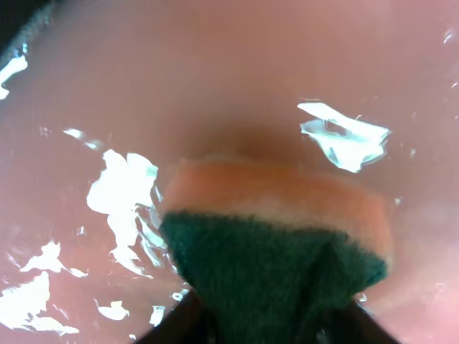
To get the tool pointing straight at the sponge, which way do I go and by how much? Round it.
Right: 0 cm / up: 3 cm.
